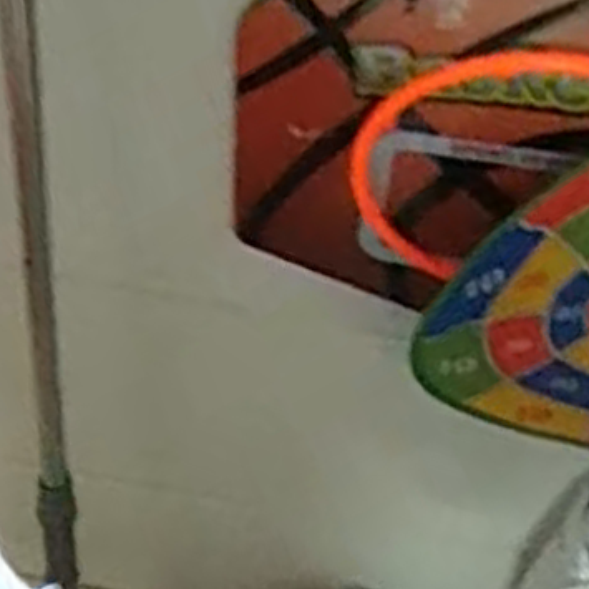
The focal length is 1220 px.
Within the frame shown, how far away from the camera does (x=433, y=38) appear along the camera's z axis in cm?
73.5

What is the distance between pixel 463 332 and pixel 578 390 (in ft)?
0.379

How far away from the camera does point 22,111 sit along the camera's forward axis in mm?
807

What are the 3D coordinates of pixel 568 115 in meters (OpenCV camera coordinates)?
(0.171, -0.111, 0.765)

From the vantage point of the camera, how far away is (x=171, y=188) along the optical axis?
2.821ft

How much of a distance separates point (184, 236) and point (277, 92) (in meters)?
0.169

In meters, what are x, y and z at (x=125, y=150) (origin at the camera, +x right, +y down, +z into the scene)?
(-0.114, -0.097, 0.822)

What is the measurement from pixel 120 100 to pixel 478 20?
234 mm

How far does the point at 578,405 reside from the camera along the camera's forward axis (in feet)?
3.118

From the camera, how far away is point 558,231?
803mm

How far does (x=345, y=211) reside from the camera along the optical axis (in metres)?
0.880

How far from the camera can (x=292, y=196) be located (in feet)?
2.865

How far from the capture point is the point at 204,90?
78.7 cm

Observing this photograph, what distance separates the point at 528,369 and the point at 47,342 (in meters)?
0.361

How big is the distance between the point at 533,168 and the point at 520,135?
2.7 centimetres

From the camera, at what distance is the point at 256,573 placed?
1.433m

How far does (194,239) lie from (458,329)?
0.683 ft

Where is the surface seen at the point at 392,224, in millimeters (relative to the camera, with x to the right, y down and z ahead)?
(70, -49, 871)
